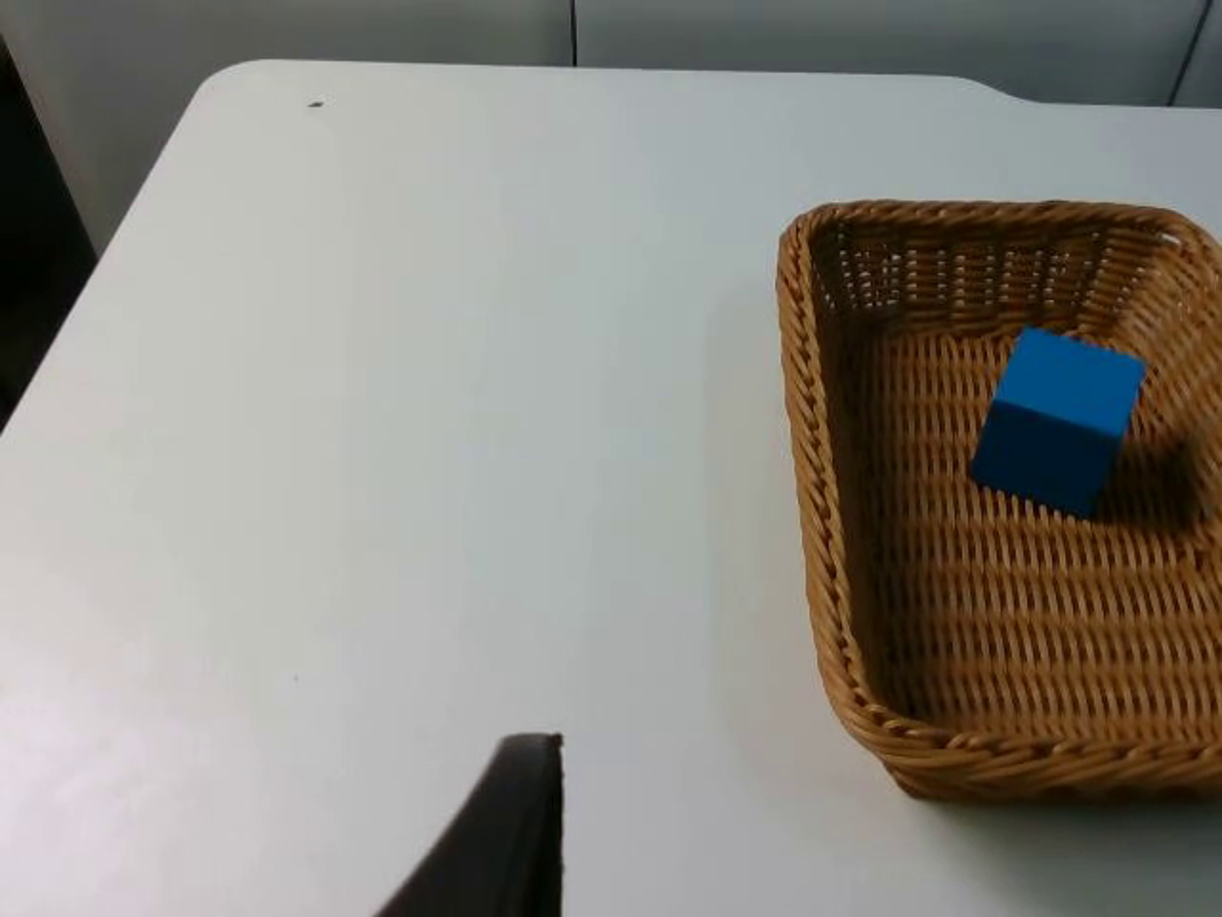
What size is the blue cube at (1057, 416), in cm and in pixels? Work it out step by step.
Real size ~ 6.7 cm
Edges: (1031, 496), (1083, 342)
Apparent size = sqrt((1083 - 1031)**2 + (496 - 342)**2) = 163 px
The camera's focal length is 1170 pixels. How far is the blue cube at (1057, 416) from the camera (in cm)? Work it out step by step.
Distance from the camera = focal length * real size / apparent size = 1170 * 6.7 / 163 = 48.1 cm
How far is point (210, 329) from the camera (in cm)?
60.3
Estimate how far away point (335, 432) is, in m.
0.55
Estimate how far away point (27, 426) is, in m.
0.56
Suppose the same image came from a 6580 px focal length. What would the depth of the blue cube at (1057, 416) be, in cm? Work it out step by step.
Distance from the camera = focal length * real size / apparent size = 6580 * 6.7 / 163 = 270.5 cm
